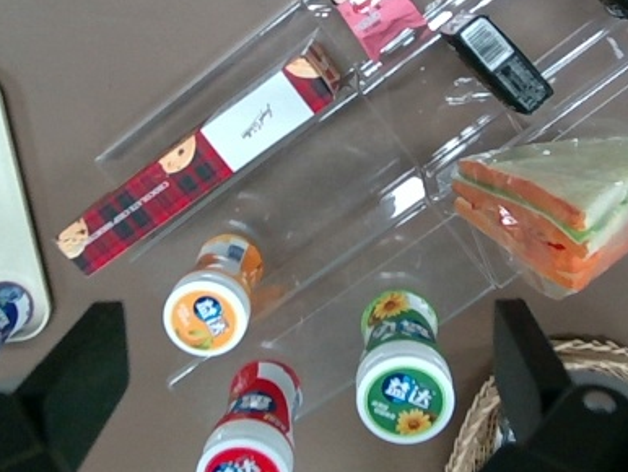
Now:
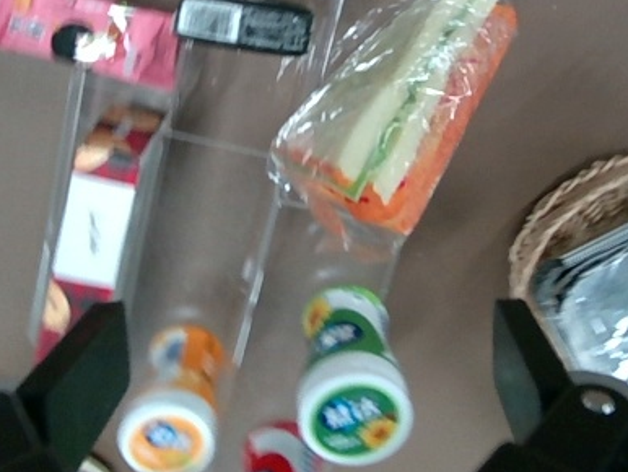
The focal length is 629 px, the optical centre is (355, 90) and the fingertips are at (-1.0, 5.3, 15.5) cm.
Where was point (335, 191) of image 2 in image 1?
[558, 228]
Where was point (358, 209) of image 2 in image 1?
[538, 250]
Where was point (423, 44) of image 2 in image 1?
out of view
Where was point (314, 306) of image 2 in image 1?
[394, 297]
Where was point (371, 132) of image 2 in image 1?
[605, 205]
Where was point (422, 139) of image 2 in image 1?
[618, 234]
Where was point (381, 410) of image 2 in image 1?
[428, 405]
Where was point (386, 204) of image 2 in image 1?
[581, 260]
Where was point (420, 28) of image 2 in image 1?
out of view
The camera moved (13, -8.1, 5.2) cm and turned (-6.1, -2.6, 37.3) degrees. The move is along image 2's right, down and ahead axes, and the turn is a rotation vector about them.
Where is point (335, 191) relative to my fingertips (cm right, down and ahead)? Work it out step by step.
Match in image 1: (558, 228)
Lens distortion: small
Corrected for the turn = (558, 228) rotated by (6.1, 2.6, -37.3) degrees = (609, 5)
Disparity in x = 609 - 335 = 274 px
Pixels from centre = 609 - 355 = 254 px
Depth = (focal length * move right - pixels from centre * move ahead) / disparity = (629 * 13 - 254 * 5.2) / 274 = (8177 - 1320.8) / 274 = 6856.2 / 274 = 25.0 cm
Right of the camera = (x - centre x) * depth / focal length = (335 - 355) * 25.0 / 629 = -0.8 cm
Down from the camera = (y - centre y) * depth / focal length = (191 - 90) * 25.0 / 629 = 4.0 cm
From the fingertips = (right, down, depth) - fingertips = (-0.8, 4.0, 25.0) - (-1.0, 5.3, 15.5) = (0.2, -1.3, 9.5) cm
If I closed now, would that point be between the fingertips? no
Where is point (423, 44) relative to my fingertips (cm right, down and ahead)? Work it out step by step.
Match in image 1: out of view, so can't triangulate
Estimated depth ~ 28.7 cm
Right of the camera = (x - centre x) * depth / focal length = (423 - 355) * 28.7 / 629 = 3.1 cm
Down from the camera = (y - centre y) * depth / focal length = (44 - 90) * 28.7 / 629 = -2.1 cm
From the fingertips = (right, down, depth) - fingertips = (3.1, -2.1, 28.7) - (-1.0, 5.3, 15.5) = (4.1, -7.4, 13.2) cm
If I closed now, would that point be between the fingertips? no
